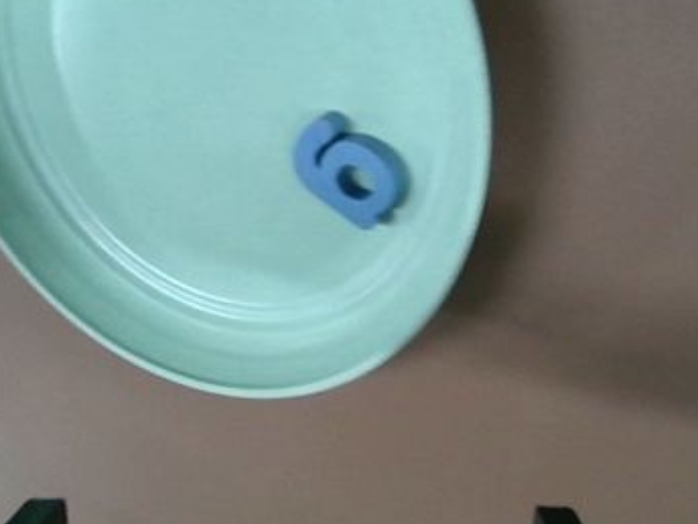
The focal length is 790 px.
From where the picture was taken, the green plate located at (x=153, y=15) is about 240 mm away.
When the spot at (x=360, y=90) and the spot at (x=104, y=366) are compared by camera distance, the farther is the spot at (x=104, y=366).
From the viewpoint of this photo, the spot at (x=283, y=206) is 249 mm away.
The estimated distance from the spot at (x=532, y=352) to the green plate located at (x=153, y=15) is 155 mm.
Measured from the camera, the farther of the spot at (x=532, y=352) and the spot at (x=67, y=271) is the spot at (x=67, y=271).
